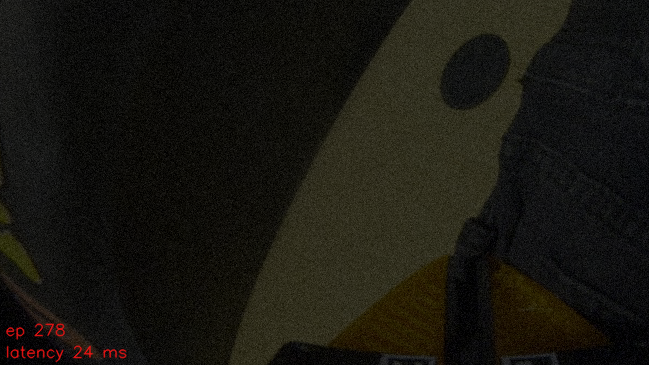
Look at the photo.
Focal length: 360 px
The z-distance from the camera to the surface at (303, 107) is 330 mm.
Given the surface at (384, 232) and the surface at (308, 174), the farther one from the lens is the surface at (308, 174).
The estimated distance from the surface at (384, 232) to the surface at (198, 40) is 221 mm.
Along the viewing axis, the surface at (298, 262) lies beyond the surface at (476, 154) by 178 mm.
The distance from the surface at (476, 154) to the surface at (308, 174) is 223 mm.
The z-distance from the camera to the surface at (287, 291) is 371 mm.
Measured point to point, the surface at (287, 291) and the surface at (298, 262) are 45 mm apart.
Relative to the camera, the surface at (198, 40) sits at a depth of 255 mm.
